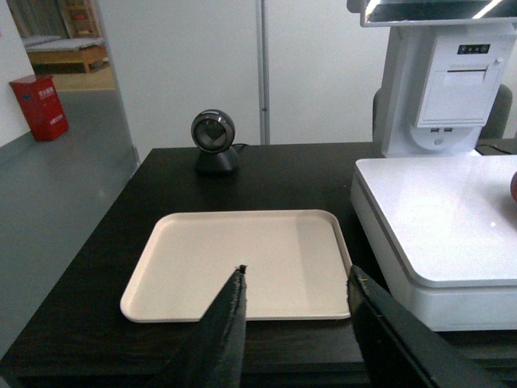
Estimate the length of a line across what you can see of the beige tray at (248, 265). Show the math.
True span ≈ 29.8 cm
Endpoints: (136, 267), (351, 264)
Apparent span = sqrt((351 - 136)^2 + (267 - 264)^2) = 215 px
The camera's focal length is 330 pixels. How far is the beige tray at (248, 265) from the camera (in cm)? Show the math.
Distance from the camera = focal length * true span / apparent span = 330 * 29.8 / 215 = 45.7 cm
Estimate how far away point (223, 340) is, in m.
0.07
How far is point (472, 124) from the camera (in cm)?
56.1
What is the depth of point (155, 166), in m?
0.74
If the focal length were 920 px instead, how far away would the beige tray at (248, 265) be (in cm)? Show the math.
Distance from the camera = focal length * true span / apparent span = 920 * 29.8 / 215 = 127.5 cm
